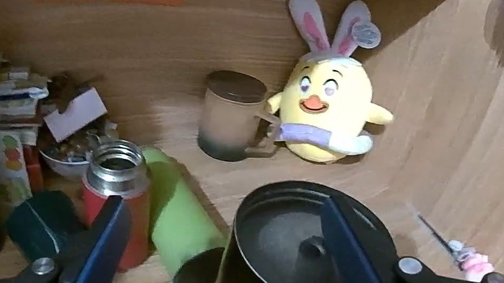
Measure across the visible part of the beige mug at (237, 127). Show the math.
Real size ≈ 13.2 cm
Endpoints: (233, 161), (246, 75)
Apparent size = √((246 - 233)² + (161 - 75)²) = 87 px
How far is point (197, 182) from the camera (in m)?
0.441
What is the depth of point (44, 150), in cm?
33.9
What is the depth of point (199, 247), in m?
0.267
